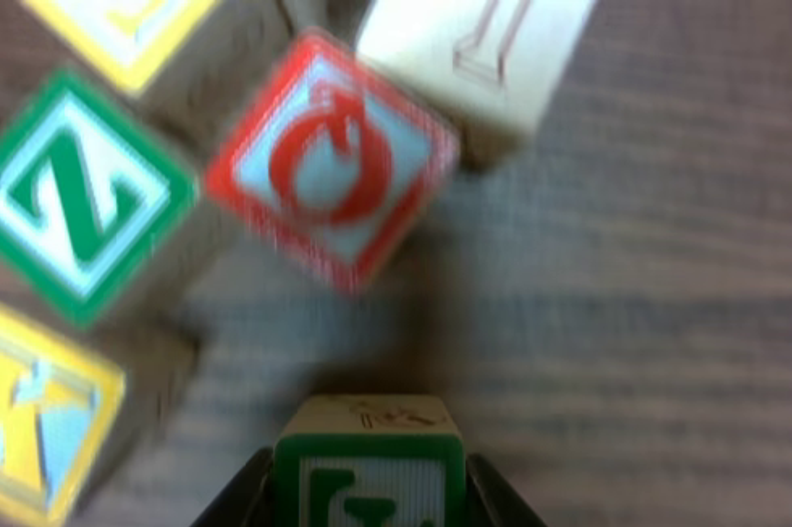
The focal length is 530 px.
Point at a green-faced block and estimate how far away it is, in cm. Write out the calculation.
Pixel: (369, 451)
Edges: (275, 489), (464, 489)
Span in pixels = 464 - 275 = 189 px
True span ≈ 2.9 cm
Depth = focal length · true span / span in pixels = 530 · 2.9 / 189 = 8.1 cm
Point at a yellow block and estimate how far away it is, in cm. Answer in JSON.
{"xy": [21, 401], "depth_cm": 8.3}
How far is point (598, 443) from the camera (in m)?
0.11
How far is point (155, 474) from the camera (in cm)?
11.5
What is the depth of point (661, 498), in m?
0.11
